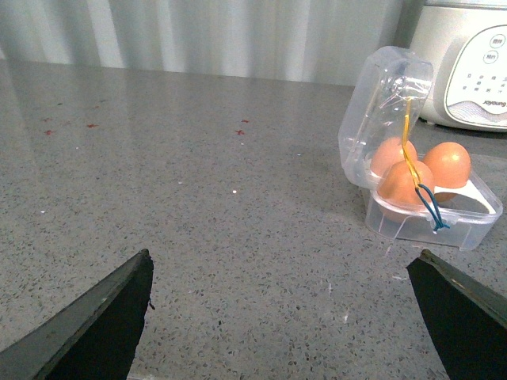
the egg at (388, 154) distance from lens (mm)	269
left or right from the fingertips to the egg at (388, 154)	right
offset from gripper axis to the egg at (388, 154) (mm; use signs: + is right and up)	107, -36
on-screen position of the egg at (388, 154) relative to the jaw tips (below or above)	above
